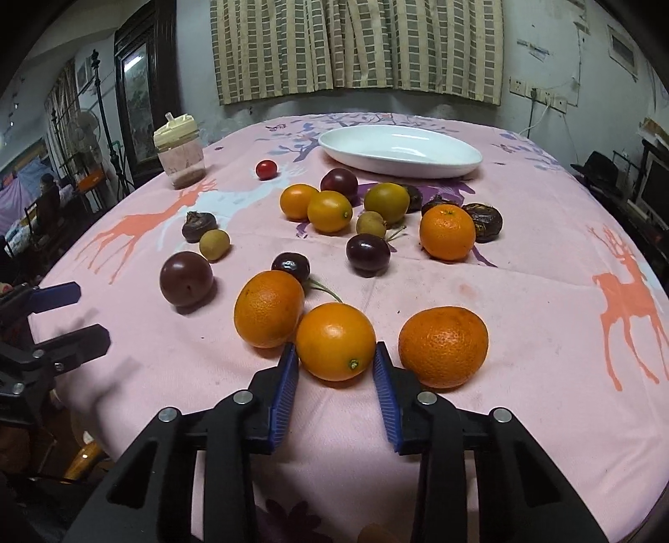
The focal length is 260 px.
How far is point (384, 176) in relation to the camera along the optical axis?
0.301 metres

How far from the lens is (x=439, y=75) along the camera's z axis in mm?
786

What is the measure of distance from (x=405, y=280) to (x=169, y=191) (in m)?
0.415

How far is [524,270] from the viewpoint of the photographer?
170 millimetres

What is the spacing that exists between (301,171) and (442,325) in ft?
1.012

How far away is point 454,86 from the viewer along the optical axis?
732 mm

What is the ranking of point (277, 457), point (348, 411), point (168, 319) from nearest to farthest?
1. point (277, 457)
2. point (348, 411)
3. point (168, 319)

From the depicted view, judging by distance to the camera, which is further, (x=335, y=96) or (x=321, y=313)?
(x=335, y=96)

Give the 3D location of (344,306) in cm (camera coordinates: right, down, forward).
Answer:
(0.4, 1.0, 12.1)

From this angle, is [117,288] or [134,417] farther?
[117,288]

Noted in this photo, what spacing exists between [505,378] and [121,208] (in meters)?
0.569

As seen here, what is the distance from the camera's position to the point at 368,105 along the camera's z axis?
1031mm

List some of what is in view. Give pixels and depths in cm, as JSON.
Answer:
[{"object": "white dish", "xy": [402, 153], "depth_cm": 37.9}, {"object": "larger orange", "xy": [268, 309], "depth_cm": 12.1}, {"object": "pink tablecloth", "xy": [523, 293], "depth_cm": 15.3}, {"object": "mandarin", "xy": [443, 347], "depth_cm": 10.0}]

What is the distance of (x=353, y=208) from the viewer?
252mm

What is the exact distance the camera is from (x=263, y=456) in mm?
84

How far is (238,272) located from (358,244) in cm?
9.5

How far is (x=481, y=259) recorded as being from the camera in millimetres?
187

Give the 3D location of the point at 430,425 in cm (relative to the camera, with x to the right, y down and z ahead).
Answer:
(2.8, 4.3, 6.6)
